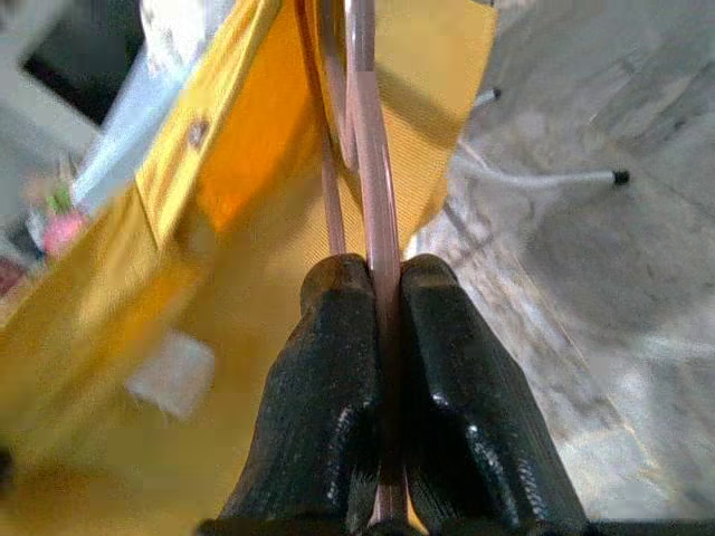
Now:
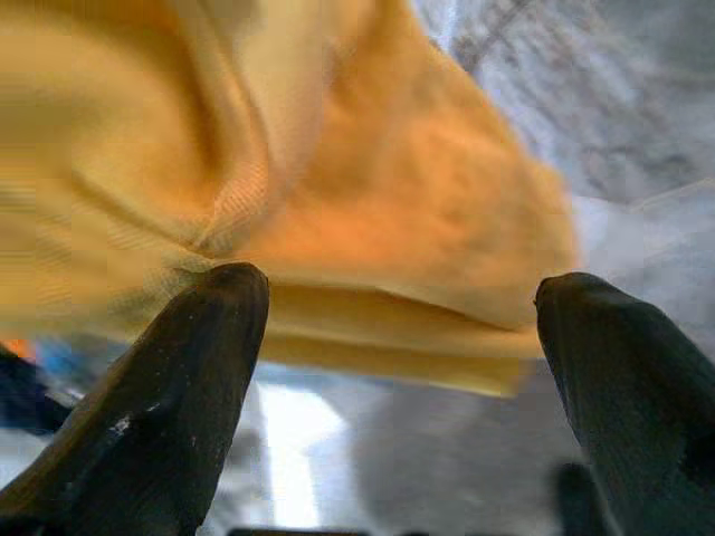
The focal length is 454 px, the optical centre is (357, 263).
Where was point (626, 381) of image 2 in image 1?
on the gripper
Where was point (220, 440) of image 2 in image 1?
on the gripper
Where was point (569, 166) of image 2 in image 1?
hidden
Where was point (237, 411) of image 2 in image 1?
on the gripper
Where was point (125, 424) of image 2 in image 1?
on the gripper
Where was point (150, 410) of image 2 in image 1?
on the gripper
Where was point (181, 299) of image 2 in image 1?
on the gripper
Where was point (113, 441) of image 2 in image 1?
on the gripper
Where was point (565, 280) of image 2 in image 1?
on the gripper
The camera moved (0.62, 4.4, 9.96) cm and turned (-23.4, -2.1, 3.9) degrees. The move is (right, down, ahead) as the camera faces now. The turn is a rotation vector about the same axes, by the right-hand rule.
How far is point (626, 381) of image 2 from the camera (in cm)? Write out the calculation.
In image 1: it moves with the camera, so can't triangulate
Depth by eye ≈ 6.9 cm
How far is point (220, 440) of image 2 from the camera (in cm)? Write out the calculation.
In image 1: it moves with the camera, so can't triangulate
Depth by eye ≈ 7.4 cm
